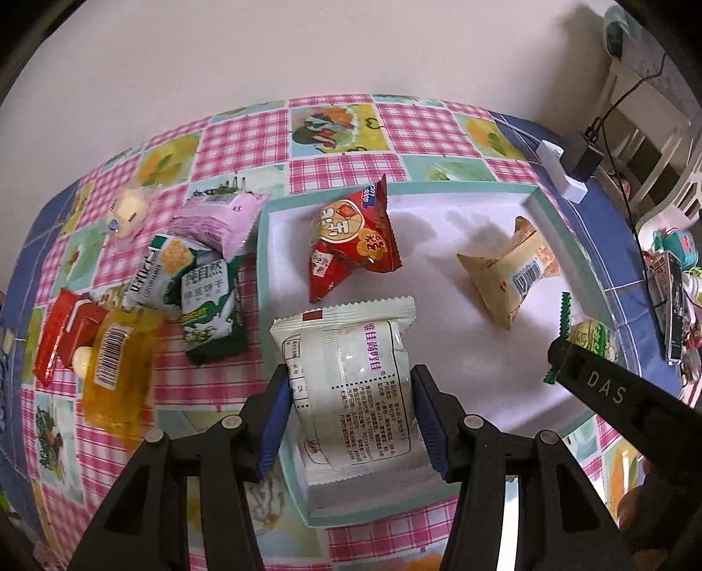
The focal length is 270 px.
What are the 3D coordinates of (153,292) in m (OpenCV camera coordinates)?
(-0.155, -0.008, 0.172)

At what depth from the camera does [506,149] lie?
0.31 meters

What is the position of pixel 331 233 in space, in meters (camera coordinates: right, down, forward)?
(-0.011, -0.041, 0.159)

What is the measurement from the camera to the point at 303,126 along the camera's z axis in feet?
0.96

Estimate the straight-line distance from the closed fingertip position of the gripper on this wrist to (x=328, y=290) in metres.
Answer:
0.07

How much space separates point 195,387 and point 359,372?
137mm

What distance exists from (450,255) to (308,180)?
158 mm

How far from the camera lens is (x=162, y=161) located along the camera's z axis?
27.6 cm

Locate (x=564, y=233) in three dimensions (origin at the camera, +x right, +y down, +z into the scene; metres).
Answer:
(0.225, -0.072, 0.211)

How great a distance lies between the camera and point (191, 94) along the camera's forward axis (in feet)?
0.89

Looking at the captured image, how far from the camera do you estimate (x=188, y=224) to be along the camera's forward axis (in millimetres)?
186

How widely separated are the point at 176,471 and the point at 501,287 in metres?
0.20

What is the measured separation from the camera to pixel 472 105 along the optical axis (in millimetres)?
359

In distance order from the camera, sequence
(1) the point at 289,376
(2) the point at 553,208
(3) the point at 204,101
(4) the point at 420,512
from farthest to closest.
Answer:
(3) the point at 204,101
(2) the point at 553,208
(4) the point at 420,512
(1) the point at 289,376

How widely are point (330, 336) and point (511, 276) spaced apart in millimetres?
138

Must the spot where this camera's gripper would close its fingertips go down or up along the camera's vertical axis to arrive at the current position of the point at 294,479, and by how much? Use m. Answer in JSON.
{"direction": "down", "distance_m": 0.066}

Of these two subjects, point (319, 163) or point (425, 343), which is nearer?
point (425, 343)

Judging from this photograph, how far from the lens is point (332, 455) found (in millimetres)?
100

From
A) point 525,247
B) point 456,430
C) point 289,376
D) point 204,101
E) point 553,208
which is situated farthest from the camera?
point 204,101

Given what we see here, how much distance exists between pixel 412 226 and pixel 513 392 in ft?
0.53

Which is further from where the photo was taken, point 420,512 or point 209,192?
point 209,192

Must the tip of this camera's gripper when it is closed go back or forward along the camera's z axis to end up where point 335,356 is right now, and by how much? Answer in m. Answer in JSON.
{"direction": "back", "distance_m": 0.024}

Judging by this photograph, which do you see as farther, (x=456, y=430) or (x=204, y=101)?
(x=204, y=101)

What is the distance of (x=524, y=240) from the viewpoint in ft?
0.58

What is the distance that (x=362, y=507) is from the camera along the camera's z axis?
129 millimetres

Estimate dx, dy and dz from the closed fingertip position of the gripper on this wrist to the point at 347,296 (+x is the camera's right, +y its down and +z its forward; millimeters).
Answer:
(-1, -39, 67)
